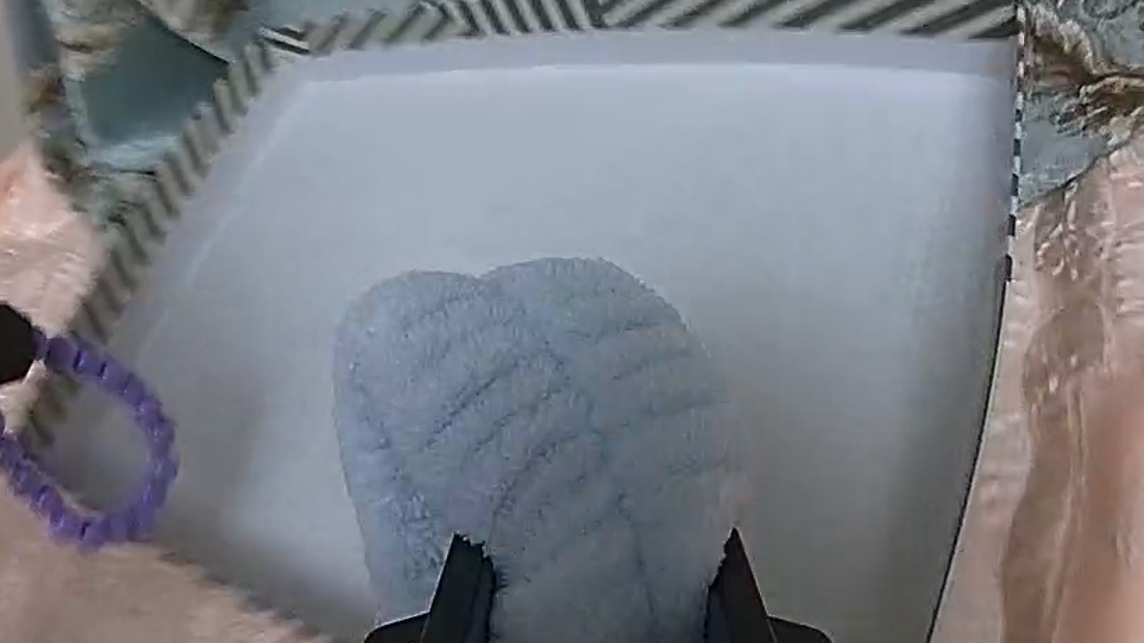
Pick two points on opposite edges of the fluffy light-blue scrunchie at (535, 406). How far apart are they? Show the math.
True size ~ 5.5 cm
Opposite edges: (365, 560), (742, 480)
Apparent size = sqrt((742 - 365)**2 + (560 - 480)**2) = 385 px
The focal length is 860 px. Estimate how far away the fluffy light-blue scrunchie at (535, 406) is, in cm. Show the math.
Depth = focal length * true size / apparent size = 860 * 5.5 / 385 = 12.3 cm
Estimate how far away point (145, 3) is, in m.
0.363
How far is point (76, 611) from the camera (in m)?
0.269
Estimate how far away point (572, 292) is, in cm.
12.6
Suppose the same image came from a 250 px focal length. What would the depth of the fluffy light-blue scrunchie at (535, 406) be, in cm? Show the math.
Depth = focal length * true size / apparent size = 250 * 5.5 / 385 = 3.6 cm
